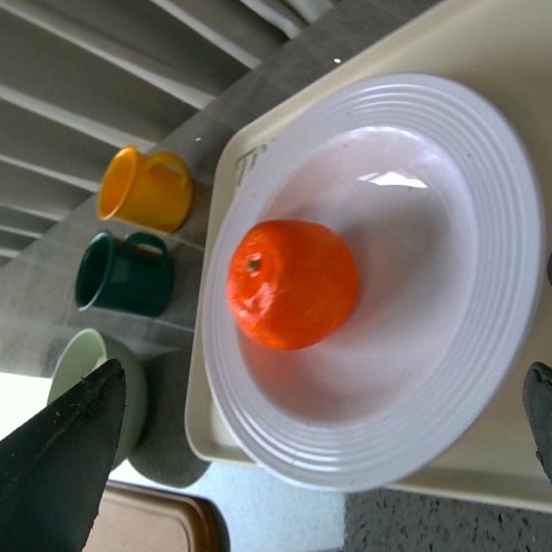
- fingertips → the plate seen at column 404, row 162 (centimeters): 19.2
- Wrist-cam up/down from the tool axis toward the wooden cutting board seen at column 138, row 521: down
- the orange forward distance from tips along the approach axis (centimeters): 12.9
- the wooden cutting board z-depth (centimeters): 37.1
